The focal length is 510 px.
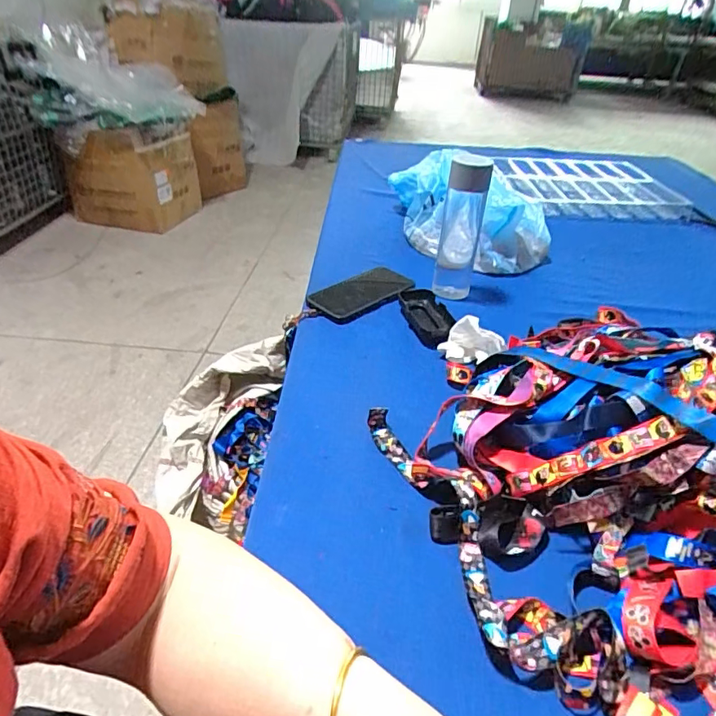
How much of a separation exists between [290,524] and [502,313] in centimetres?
48.5

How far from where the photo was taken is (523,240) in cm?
86.2

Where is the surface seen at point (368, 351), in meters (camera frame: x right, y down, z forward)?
(0.013, -0.008, 0.673)

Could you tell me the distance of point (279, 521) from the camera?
44.3cm

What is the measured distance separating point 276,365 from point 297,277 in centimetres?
135.0

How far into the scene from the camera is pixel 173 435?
116.6 centimetres

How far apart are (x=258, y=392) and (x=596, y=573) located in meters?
0.87

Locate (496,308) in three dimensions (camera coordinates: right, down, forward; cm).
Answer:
(21.2, -7.6, 78.3)

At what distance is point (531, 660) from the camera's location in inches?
13.17

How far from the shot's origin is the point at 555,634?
33.9 centimetres

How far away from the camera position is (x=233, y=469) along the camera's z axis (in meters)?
1.05

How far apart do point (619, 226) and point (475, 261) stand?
428 mm

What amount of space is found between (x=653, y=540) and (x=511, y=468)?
0.391 feet

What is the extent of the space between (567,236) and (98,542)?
38.89 inches

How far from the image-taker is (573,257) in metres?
0.94

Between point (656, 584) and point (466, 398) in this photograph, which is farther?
point (466, 398)

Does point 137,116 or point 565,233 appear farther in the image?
point 137,116

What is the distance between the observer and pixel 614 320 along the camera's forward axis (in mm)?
627

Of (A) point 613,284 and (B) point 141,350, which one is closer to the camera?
(A) point 613,284

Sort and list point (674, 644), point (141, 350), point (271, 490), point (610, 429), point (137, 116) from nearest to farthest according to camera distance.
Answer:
point (674, 644)
point (610, 429)
point (271, 490)
point (141, 350)
point (137, 116)

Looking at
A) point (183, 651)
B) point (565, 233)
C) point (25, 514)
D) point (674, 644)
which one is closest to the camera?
point (25, 514)

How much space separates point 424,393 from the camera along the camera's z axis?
589 millimetres

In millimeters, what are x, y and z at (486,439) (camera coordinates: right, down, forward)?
(120, 76, 476)
